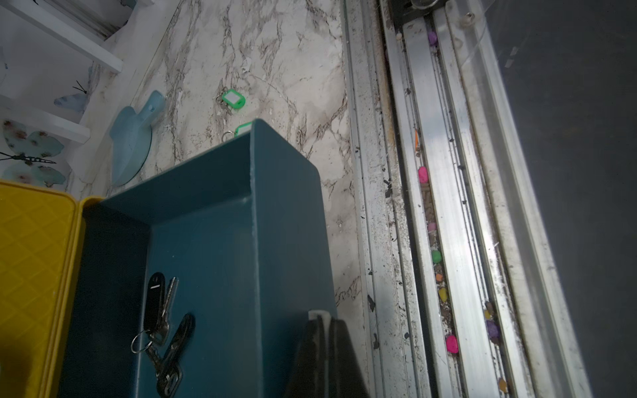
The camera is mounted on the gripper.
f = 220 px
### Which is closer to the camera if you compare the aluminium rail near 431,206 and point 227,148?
Point 227,148.

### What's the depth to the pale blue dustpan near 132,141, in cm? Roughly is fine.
Approximately 43cm.

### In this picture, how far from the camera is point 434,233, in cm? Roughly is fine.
Approximately 20cm.

